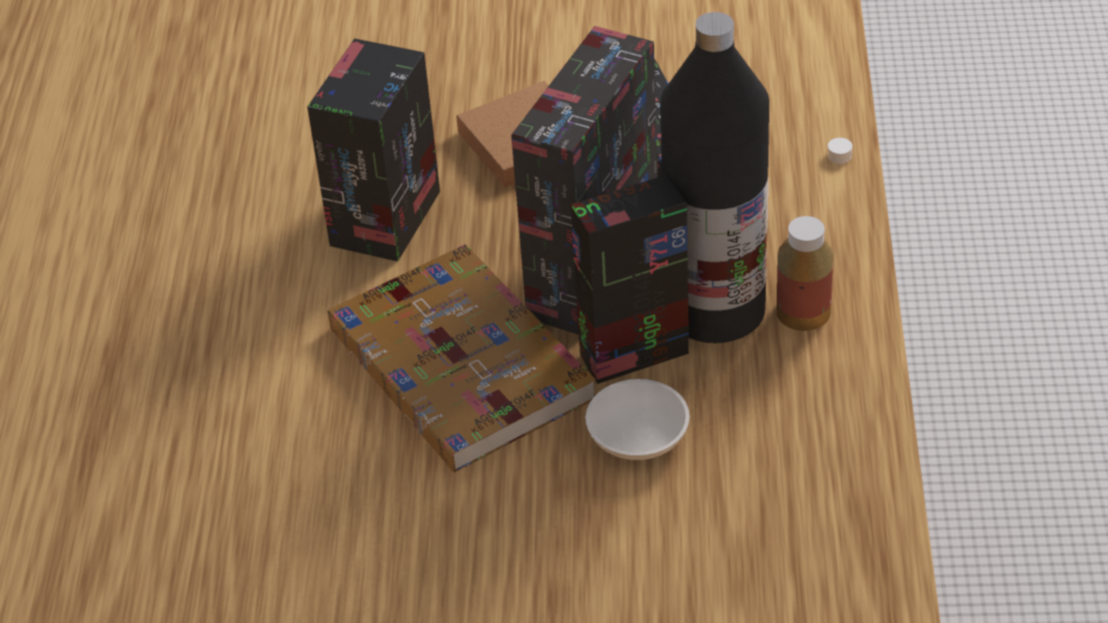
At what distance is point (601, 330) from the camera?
75.76 inches

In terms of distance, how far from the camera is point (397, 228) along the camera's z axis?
2.068 m

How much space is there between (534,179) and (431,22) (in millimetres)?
484

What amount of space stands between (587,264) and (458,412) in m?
0.167

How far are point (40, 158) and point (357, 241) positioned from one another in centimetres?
35.0

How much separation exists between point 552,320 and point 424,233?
0.174m

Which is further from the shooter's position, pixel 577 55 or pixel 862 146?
pixel 862 146

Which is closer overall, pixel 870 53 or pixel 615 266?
pixel 615 266

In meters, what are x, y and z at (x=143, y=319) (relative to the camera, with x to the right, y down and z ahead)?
(-0.363, 0.007, 2.052)

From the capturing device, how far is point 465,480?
1898mm

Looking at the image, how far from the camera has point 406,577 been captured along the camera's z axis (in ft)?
6.000

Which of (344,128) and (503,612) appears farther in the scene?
(344,128)

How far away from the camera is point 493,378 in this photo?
6.388 ft

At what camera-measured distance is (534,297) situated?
2.003 metres

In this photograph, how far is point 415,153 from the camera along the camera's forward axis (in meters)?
2.071

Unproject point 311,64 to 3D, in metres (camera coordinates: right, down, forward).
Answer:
(-0.241, -0.245, 2.299)

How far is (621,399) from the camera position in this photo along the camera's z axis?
1.939m
